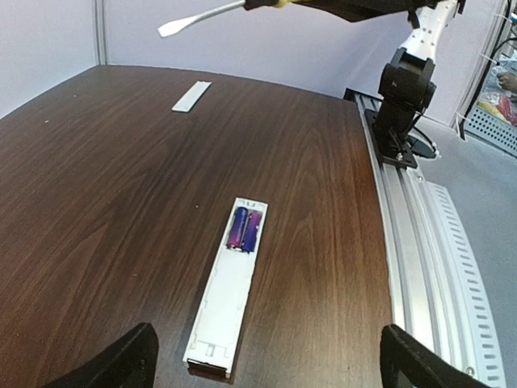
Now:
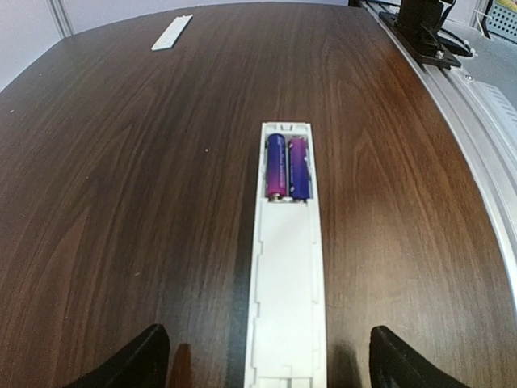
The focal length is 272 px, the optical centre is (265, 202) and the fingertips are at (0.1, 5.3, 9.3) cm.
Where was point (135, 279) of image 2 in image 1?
[133, 277]
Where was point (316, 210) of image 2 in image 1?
[253, 259]
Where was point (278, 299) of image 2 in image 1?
[218, 302]
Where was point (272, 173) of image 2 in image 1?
[233, 232]
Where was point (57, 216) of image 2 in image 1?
[82, 223]
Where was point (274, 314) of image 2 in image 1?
[214, 308]
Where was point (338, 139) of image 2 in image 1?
[288, 217]
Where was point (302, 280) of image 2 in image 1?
[234, 295]
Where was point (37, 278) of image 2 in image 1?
[60, 260]
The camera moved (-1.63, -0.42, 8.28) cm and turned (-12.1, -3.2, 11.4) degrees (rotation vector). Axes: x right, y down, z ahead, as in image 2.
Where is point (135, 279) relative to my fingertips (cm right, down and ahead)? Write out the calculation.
Same point in image 1: (133, 277)
Lens distortion: too large to triangulate
Depth by eye ≈ 12.8 cm
Right of the camera ≈ -6.8 cm
Down from the camera ≈ 4.0 cm
Offset = (right, down, depth) − fingertips = (-6.8, 4.0, 12.8) − (0.1, 5.3, 9.3) = (-6.9, -1.3, 3.5) cm
Between the fingers? no
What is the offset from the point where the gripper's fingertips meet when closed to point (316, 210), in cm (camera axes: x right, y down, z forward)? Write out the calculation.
Same point in image 1: (253, 259)
Lens distortion: small
With the camera's turn undone = (253, 259) rotated by (12.1, 3.2, -11.4) degrees = (274, 201)
Disparity in x = 274 − 316 = -42 px
Pixels from centre = 274 − 265 = 9 px
Depth = (focal length × move right − pixels from centre × move ahead) ÷ disparity = (272 × (-1.63) − 9 × 8.28) ÷ (-42) = (-443.36 − 74.52) ÷ (-42) = -517.88 ÷ (-42) = 12.3 cm
Right of the camera = (x − centre x) × depth ÷ focal length = (316 − 265) × 12.3 ÷ 272 = 2.3 cm
Down from the camera = (y − centre y) × depth ÷ focal length = (210 − 202) × 12.3 ÷ 272 = 0.4 cm
Offset = (right, down, depth) − fingertips = (2.3, 0.4, 12.3) − (0.1, 5.3, 9.3) = (2.2, -4.9, 3.0) cm
Between the fingers? no
